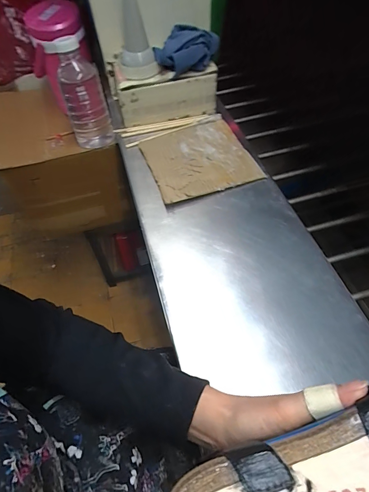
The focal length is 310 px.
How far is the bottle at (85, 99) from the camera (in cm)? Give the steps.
Opposite edges: (71, 52), (97, 149)
Actual size ~ 22.4 cm
Size in pixels = sqrt((97 - 71)**2 + (149 - 52)**2) = 100 px
Distance from the camera = focal length * actual size / size in pixels = 310 * 22.4 / 100 = 69.4 cm
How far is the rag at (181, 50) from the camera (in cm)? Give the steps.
Opposite edges: (152, 49), (218, 49)
Actual size ~ 12.4 cm
Size in pixels = 218 - 152 = 66 px
Distance from the camera = focal length * actual size / size in pixels = 310 * 12.4 / 66 = 58.2 cm
